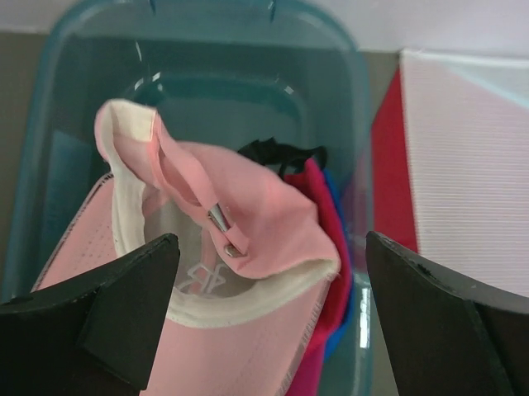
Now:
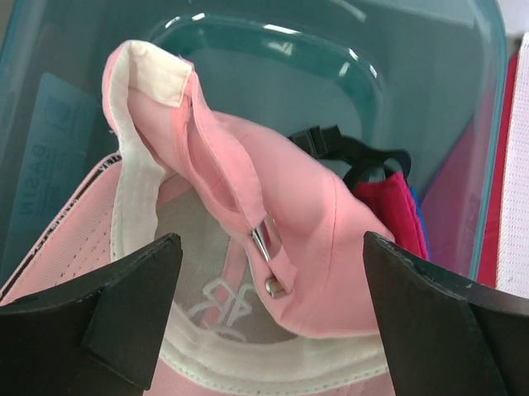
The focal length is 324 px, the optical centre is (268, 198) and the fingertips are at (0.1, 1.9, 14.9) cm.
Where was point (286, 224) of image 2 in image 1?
[237, 209]
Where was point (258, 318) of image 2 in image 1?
[229, 284]
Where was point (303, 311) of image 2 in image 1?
[255, 264]
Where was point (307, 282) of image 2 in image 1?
[257, 246]
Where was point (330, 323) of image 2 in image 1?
[273, 267]
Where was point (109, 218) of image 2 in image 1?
[109, 218]
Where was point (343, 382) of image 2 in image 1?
[283, 302]
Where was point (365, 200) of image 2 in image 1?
[299, 186]
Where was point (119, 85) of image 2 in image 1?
[106, 132]
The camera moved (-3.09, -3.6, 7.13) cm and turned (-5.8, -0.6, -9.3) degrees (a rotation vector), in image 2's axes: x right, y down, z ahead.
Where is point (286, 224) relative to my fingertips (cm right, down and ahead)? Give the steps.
Match in image 1: (237, 209)
Lens distortion: small
Corrected for the turn = (237, 209) rotated by (5.8, 0.6, 9.3) degrees = (242, 171)
Disparity in y = 171 - 224 = -53 px
Pixels from centre = 171 - 198 = -27 px
Depth = (focal length · move down - pixels from centre · move ahead) / disparity = (324 · (-3.6) - (-27) · 7.13) / (-53) = (-1166.4 - (-192.51)) / (-53) = -973.89 / (-53) = 18.4 cm
Right of the camera = (x - centre x) · depth / focal length = (286 - 268) · 18.4 / 324 = 1.0 cm
Down from the camera = (y - centre y) · depth / focal length = (224 - 198) · 18.4 / 324 = 1.5 cm
Offset = (right, down, depth) - fingertips = (1.0, 1.5, 18.4) - (0.1, 1.9, 14.9) = (0.9, -0.4, 3.5) cm
Between the fingers? no
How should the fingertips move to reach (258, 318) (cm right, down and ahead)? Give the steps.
Match in image 1: (229, 284)
Lens distortion: small
Corrected for the turn = (229, 284) rotated by (5.8, 0.6, 9.3) degrees = (223, 243)
Disparity in y = 243 - 318 = -75 px
Pixels from centre = 243 - 198 = 45 px
Depth = (focal length · move down - pixels from centre · move ahead) / disparity = (324 · (-3.6) - 45 · 7.13) / (-75) = (-1166.4 - 320.85) / (-75) = -1487.25 / (-75) = 19.8 cm
Right of the camera = (x - centre x) · depth / focal length = (258 - 268) · 19.8 / 324 = -0.6 cm
Down from the camera = (y - centre y) · depth / focal length = (318 - 198) · 19.8 / 324 = 7.3 cm
Offset = (right, down, depth) - fingertips = (-0.6, 7.3, 19.8) - (0.1, 1.9, 14.9) = (-0.7, 5.4, 4.9) cm
Between the fingers? no
